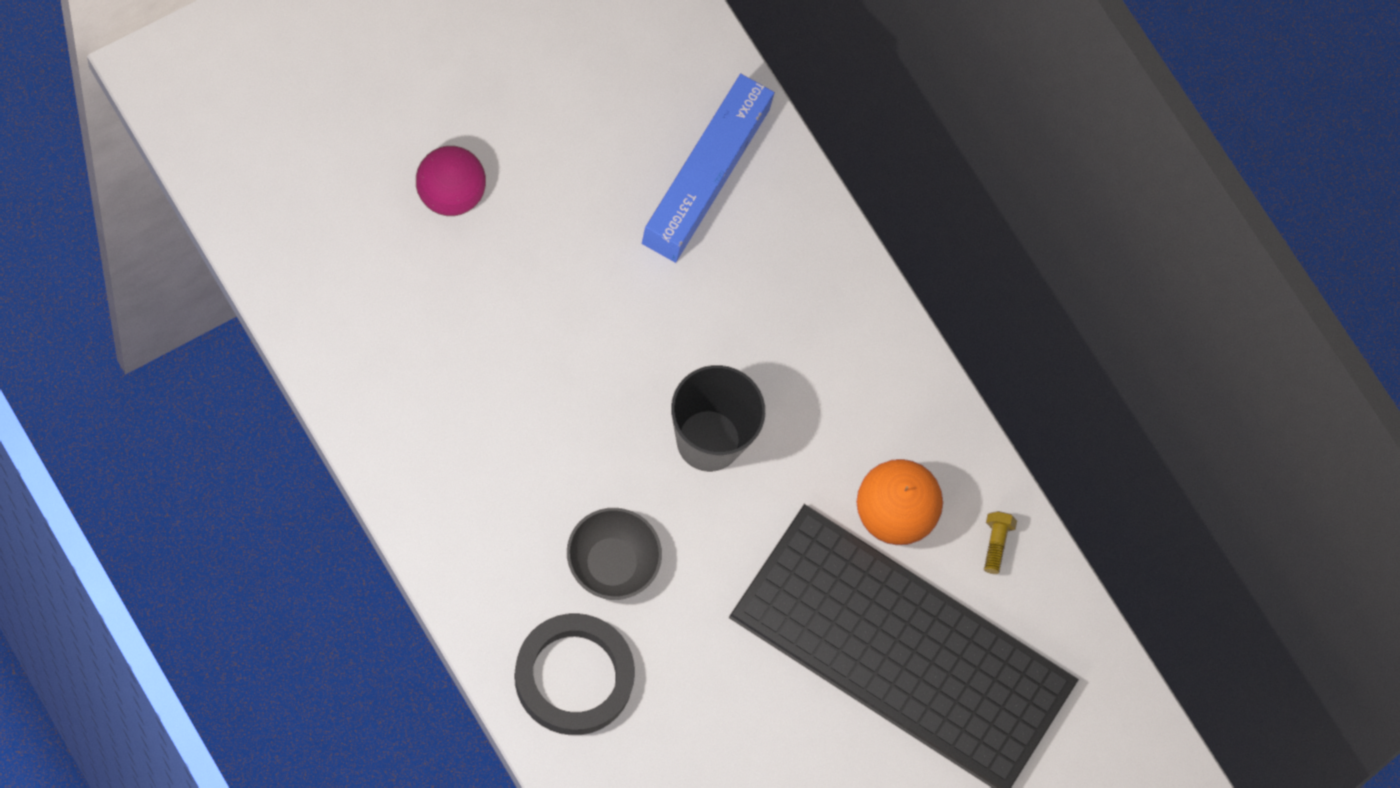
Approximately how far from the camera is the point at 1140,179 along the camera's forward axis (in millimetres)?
3503

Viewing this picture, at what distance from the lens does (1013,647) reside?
3.491 metres

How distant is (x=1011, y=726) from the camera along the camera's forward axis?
3467 millimetres

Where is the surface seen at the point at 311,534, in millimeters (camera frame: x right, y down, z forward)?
(-454, 164, 4436)

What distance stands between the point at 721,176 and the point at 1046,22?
0.337 meters

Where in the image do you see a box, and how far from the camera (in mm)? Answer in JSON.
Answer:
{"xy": [707, 168], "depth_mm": 3583}

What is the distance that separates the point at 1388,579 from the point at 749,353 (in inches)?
24.72

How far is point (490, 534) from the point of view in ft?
11.471

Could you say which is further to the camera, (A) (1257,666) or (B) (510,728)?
(A) (1257,666)

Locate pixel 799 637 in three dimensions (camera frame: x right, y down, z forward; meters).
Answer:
(0.091, 0.223, 3.478)

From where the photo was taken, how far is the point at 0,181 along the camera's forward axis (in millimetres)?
4540

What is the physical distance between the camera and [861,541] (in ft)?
11.525

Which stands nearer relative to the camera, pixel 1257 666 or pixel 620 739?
pixel 620 739

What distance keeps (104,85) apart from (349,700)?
1.020 meters

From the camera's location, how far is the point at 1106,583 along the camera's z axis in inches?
163.36

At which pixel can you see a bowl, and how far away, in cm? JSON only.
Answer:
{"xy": [614, 553], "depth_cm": 349.7}

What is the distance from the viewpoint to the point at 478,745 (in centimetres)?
437.4

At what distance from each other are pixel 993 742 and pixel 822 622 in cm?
19.0

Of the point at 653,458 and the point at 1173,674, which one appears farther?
the point at 1173,674
